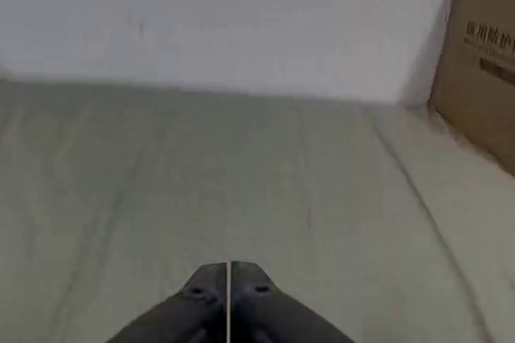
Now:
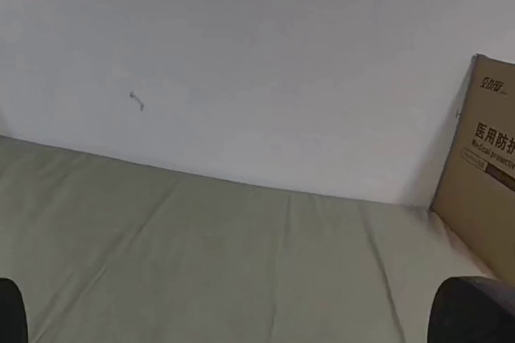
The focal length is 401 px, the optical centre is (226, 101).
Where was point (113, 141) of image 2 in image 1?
[115, 68]
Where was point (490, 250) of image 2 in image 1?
[493, 141]
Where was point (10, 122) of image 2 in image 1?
[9, 65]
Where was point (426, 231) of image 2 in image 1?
[430, 129]
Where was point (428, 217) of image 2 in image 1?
[428, 114]
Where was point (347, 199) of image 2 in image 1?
[350, 102]
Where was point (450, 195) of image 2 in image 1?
[447, 92]
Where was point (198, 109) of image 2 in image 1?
[197, 26]
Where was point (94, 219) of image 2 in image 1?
[115, 141]
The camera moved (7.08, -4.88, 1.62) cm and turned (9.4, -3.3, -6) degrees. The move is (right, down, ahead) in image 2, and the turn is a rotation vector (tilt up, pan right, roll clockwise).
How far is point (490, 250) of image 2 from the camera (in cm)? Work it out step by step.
In image 1: (493, 141)
Lens distortion: too large to triangulate
Depth ~ 82.1 cm
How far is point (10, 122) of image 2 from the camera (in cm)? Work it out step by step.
In image 1: (9, 65)
Lens distortion: too large to triangulate
Depth ~ 102.0 cm
